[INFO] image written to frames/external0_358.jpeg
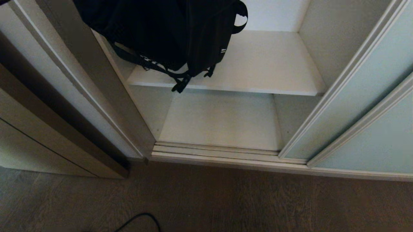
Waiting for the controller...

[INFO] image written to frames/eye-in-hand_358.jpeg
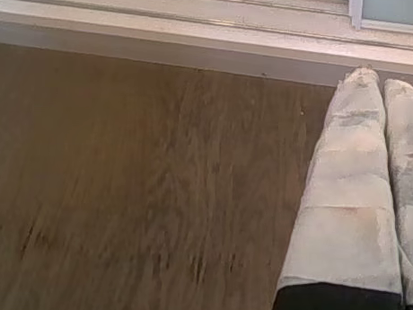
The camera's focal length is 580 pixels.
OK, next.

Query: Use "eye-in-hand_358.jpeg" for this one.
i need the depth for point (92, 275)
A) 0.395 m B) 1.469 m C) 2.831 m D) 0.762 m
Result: D)
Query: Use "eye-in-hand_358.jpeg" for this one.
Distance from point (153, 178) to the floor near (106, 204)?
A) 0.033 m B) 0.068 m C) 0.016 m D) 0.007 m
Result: B)
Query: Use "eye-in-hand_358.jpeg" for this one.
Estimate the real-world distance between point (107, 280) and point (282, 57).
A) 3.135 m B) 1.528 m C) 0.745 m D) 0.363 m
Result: D)
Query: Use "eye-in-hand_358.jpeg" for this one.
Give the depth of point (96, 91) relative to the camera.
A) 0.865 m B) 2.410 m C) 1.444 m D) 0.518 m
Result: A)
